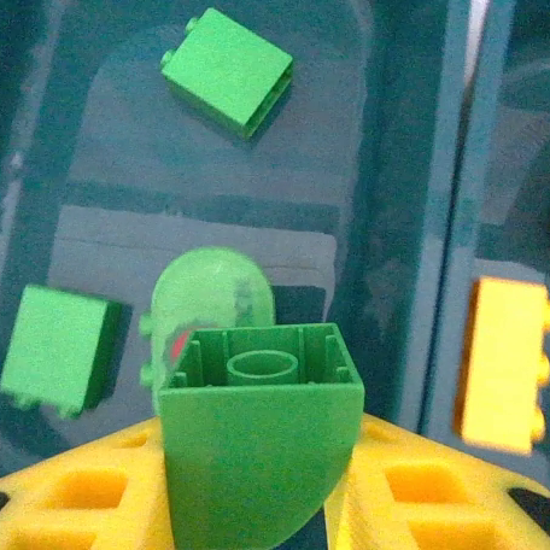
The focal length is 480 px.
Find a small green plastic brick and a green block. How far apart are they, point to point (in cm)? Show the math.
Small green plastic brick: pixel (63, 339), depth ≈ 16.5 cm
Green block: pixel (226, 70), depth ≈ 17.3 cm
Gap across the image ≈ 11.2 cm
Depth gap = 17.3 - 16.5 = 0.8 cm
Distance = sqrt(gap across the image^2 + depth gap^2) = sqrt(11.2^2 + 0.8^2) = 11.2 cm
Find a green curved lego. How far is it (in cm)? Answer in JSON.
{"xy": [212, 287], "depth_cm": 14.7}
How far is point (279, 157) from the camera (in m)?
0.182
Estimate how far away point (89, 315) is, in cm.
16.5
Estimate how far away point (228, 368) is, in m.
0.088
